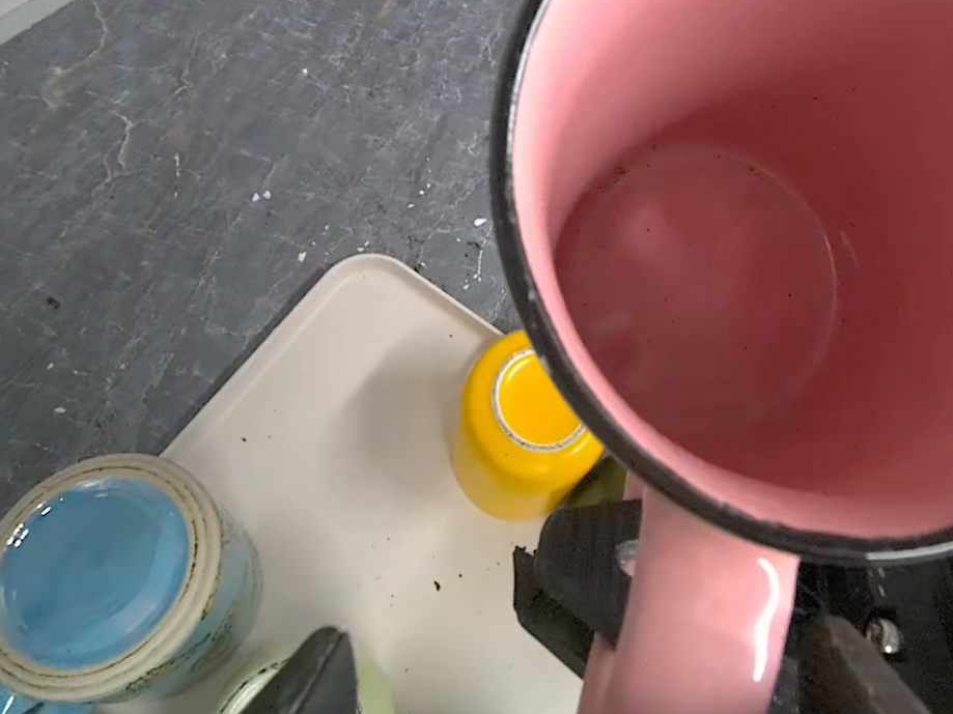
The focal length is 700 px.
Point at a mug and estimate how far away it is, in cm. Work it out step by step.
Location: (114, 597)
Endpoints: (3, 517), (109, 701)
Apparent size = √((109 - 3)² + (701 - 517)²) = 212 px
Real size ≈ 7.7 cm
Depth = focal length · real size / apparent size = 700 · 7.7 / 212 = 25.4 cm
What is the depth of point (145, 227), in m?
0.452
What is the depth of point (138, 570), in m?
0.269
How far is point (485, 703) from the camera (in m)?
0.372
